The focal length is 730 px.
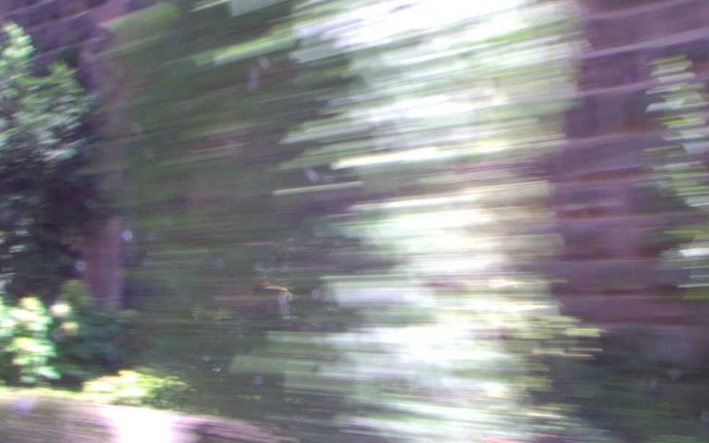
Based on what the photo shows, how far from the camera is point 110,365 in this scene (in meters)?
11.7

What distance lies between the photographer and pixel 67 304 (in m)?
10.7

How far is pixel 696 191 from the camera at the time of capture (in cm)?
576

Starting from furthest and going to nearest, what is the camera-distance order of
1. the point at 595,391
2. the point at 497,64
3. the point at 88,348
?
the point at 88,348
the point at 595,391
the point at 497,64

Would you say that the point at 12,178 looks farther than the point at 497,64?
Yes

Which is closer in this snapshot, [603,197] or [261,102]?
[261,102]

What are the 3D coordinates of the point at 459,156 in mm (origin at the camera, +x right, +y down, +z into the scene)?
(274, -162, 1896)

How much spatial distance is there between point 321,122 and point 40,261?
10.5m

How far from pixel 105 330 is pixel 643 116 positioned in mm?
8759

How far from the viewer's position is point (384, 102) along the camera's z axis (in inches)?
69.7

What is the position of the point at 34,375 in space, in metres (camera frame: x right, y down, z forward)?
(-4.36, 2.04, 9.99)

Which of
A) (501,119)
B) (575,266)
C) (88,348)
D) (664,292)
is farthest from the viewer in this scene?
(88,348)

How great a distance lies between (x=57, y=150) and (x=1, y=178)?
906 mm

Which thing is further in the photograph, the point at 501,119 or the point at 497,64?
the point at 501,119

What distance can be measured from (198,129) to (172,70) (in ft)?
0.83

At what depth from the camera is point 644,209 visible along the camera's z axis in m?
5.99

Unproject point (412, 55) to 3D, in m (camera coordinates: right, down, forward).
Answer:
(0.16, -0.41, 1.95)

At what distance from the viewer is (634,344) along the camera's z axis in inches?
291

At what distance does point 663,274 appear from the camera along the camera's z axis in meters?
7.24

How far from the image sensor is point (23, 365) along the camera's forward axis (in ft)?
32.9

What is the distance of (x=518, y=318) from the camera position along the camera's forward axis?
220 cm

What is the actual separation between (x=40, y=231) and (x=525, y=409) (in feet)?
26.8

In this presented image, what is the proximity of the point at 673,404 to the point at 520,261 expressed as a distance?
5.40 meters
